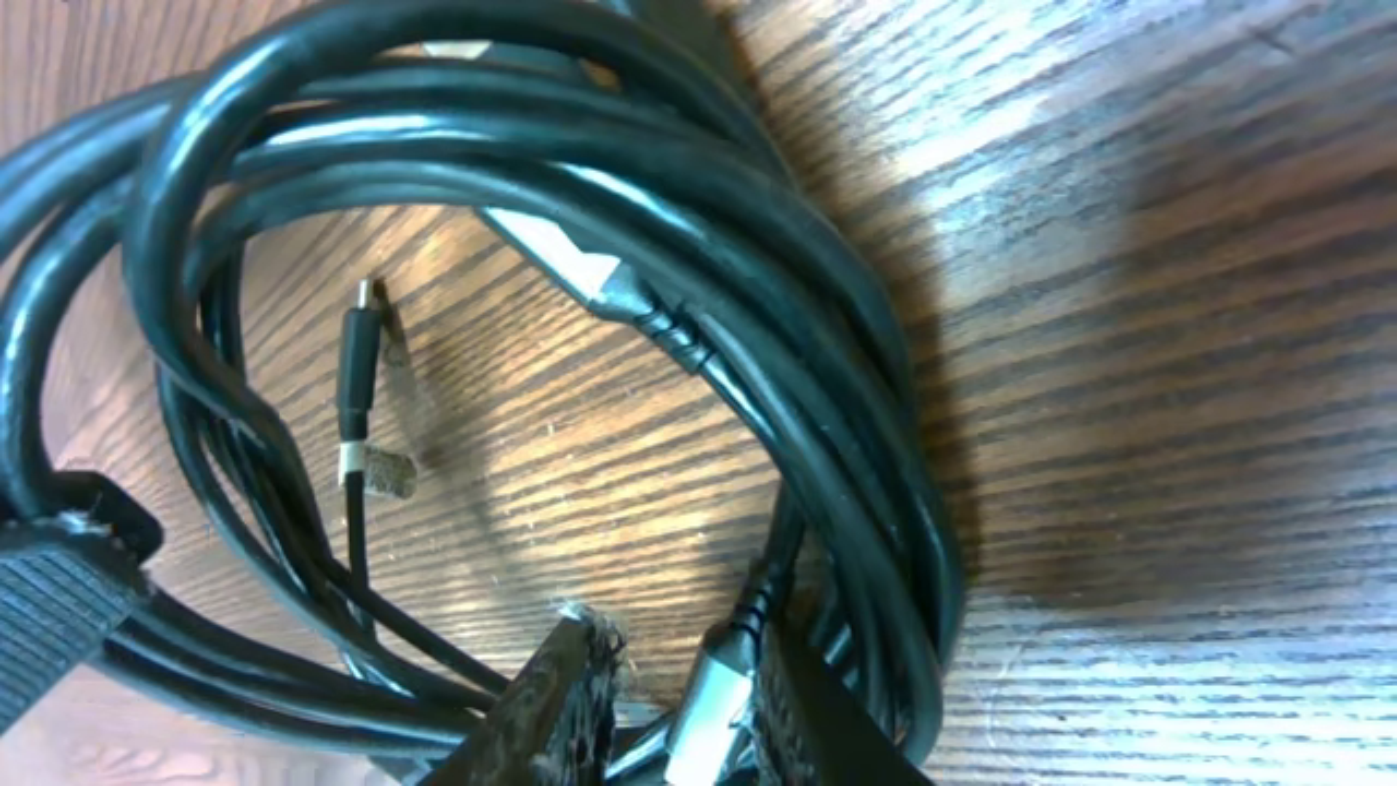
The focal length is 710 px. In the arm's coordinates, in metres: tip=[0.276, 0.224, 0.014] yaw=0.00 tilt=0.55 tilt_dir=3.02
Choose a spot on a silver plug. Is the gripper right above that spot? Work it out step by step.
Silver plug: pixel (710, 669)
Spot straight below the gripper: (718, 618)
Offset right in the picture ≈ 0.000 m
Offset up in the picture ≈ -0.008 m
Picture right, in the arm's axes = (cos(yaw), sin(yaw)) = (cos(0.00), sin(0.00)) = (1.000, 0.000)
Picture up, in the arm's axes = (-sin(yaw), cos(yaw)) = (0.000, 1.000)
Move = offset right * picture right + offset up * picture up = 0.000 * (1.000, 0.000) + (-0.008) * (0.000, 1.000) = (0.000, -0.008) m
Target = tip + move = (0.276, 0.224) + (0.000, -0.008) = (0.276, 0.216) m
Distance to move = sqrt(0.000^2 + (-0.008)^2) = 0.008 m
Lined up (within 0.02 m)? 0.008 < 0.02, so yes
